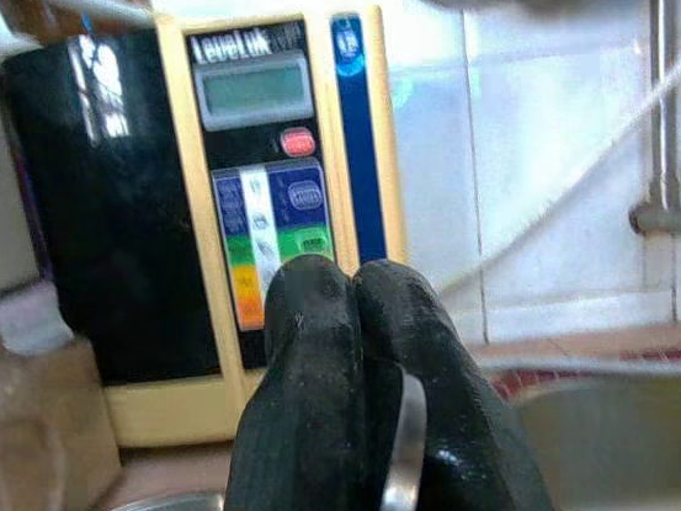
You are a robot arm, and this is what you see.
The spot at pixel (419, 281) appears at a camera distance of 9.0cm.
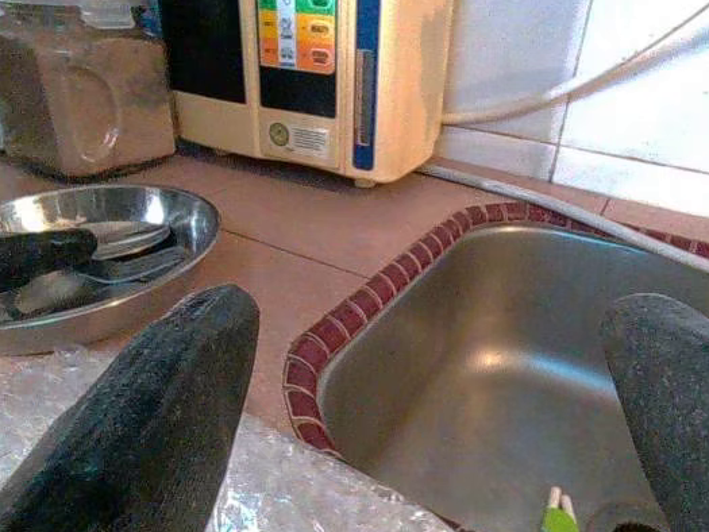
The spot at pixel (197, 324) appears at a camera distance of 8.0cm.
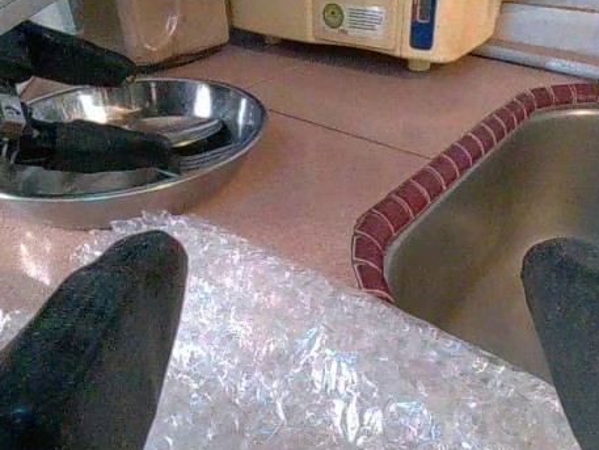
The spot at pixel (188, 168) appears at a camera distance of 30.0cm.
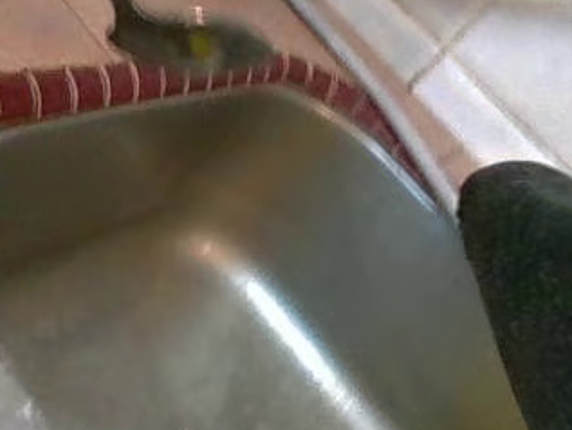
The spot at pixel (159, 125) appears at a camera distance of 33.6cm.
